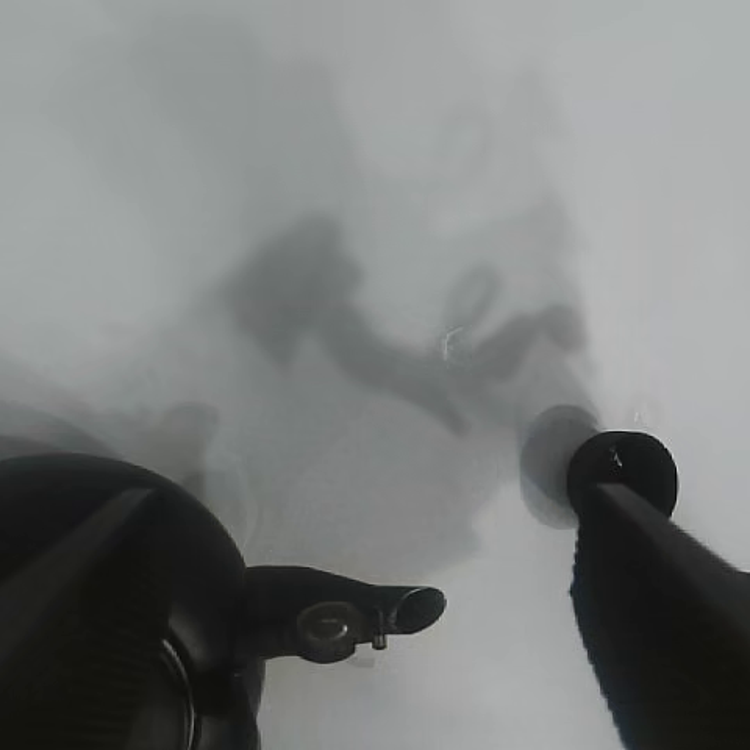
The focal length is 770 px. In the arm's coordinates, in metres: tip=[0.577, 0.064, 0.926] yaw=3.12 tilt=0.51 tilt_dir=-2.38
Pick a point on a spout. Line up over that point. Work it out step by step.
Spout: pixel (307, 613)
Where the gripper would land: (170, 411)
Gap right in the picture ≈ 0.035 m
Gap up in the picture ≈ -0.061 m
Picture right, in the arm's axes = (cos(yaw), sin(yaw)) = (cos(3.12), sin(3.12)) = (-1.000, 0.022)
Picture up, in the arm's axes = (-sin(yaw), cos(yaw)) = (-0.022, -1.000)
Move = gap right × picture right + gap up × picture up = 0.035 × (-1.000, 0.022) + (-0.061) × (-0.022, -1.000) = (-0.034, 0.062) m
Target = tip + move = (0.577, 0.064) + (-0.034, 0.062) = (0.543, 0.126) m
Length of the move = √((-0.034)² + 0.062²) = 0.071 m
Already lined up (within 0.02 m)? 0.071 ≥ 0.02, so no
